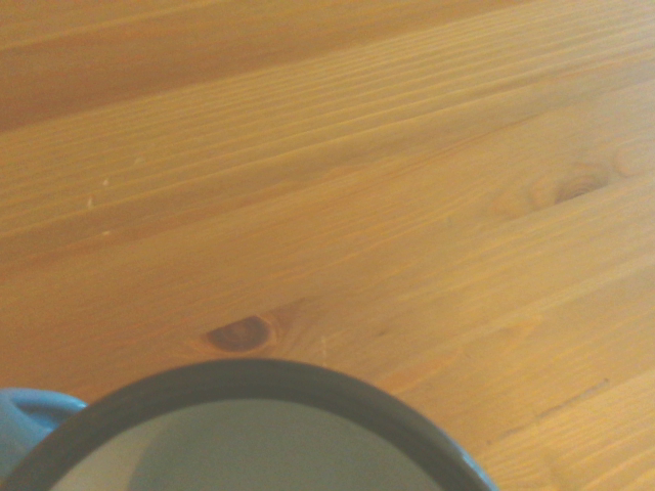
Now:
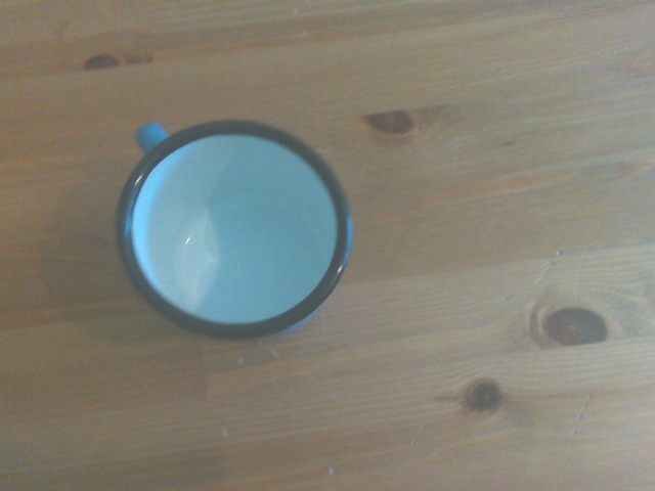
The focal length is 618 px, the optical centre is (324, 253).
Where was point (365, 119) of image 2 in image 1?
[207, 338]
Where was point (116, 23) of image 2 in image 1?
out of view
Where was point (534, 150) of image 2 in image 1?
[413, 334]
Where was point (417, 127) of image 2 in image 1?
[273, 334]
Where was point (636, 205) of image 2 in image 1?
[528, 376]
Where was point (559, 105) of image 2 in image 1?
[430, 273]
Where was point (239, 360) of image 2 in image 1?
out of view
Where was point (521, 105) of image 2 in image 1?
[389, 281]
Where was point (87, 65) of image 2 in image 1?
out of view
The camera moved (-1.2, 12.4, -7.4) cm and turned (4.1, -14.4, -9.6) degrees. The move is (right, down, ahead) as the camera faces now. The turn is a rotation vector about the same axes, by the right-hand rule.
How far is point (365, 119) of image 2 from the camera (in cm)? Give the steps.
In image 1: (207, 338)
Lens distortion: small
Corrected for the turn = (207, 338) rotated by (-4.1, 14.4, 9.6) degrees = (347, 374)
Disparity in y = 374 - 119 = 255 px
Pixels from centre = 374 - 253 = 121 px
Depth = (focal length * move down - pixels from centre * move ahead) / disparity = (618 * 12.4 - 121 * (-7.4)) / 255 = (7663.2 - (-895.4)) / 255 = 8558.6 / 255 = 33.6 cm
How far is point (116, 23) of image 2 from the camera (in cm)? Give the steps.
In image 1: out of view, so can't triangulate
Depth ≈ 34.5 cm
